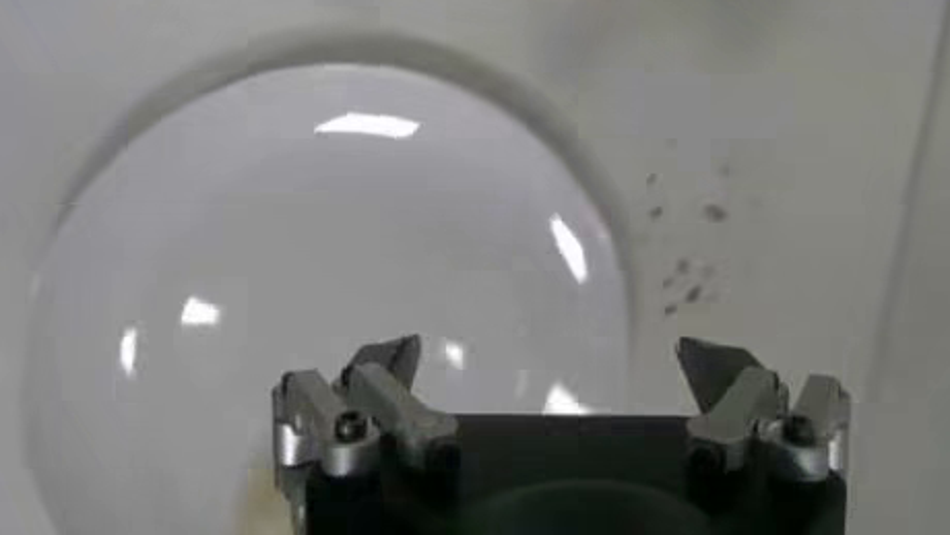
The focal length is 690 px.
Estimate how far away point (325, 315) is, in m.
0.381
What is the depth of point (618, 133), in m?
0.430
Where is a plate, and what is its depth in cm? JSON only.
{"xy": [222, 263], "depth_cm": 36.5}
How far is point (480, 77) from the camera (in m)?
0.407
